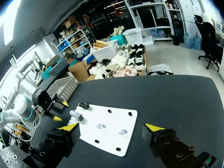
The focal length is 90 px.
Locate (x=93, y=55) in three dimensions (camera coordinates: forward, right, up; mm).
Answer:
(2284, -507, 789)

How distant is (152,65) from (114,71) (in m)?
1.18

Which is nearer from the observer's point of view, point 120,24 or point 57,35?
point 120,24

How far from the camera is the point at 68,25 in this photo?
277.4 centimetres

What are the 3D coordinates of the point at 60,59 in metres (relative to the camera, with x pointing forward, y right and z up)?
(3.077, -2.127, 1.077)

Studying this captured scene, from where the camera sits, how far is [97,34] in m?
3.37

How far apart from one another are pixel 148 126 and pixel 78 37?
13.475 feet

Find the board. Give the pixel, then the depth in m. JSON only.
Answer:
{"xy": [109, 117], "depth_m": 0.292}

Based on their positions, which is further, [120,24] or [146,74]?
[120,24]

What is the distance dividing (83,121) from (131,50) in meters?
1.07

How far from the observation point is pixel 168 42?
220.2 cm

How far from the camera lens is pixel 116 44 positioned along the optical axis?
1.23 meters

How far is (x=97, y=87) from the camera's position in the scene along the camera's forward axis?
47.1 cm

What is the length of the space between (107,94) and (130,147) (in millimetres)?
254

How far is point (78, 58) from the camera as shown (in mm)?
3447

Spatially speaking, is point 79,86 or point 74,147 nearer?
point 74,147

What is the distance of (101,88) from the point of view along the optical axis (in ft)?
1.46

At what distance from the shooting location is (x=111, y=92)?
0.40 m
